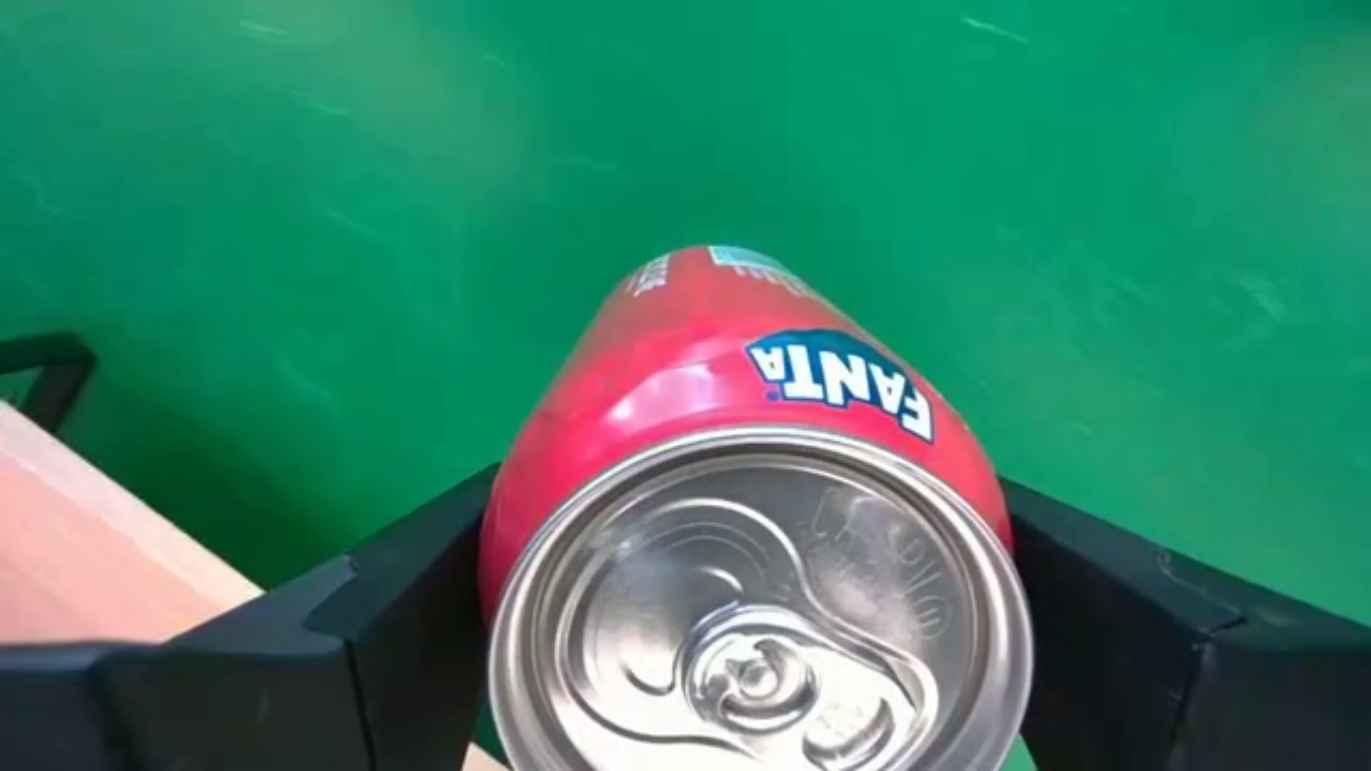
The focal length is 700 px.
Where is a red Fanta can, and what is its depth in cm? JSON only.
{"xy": [750, 534], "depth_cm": 7.0}
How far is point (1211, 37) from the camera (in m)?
0.15
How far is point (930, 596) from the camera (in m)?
0.07
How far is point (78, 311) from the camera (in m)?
0.20
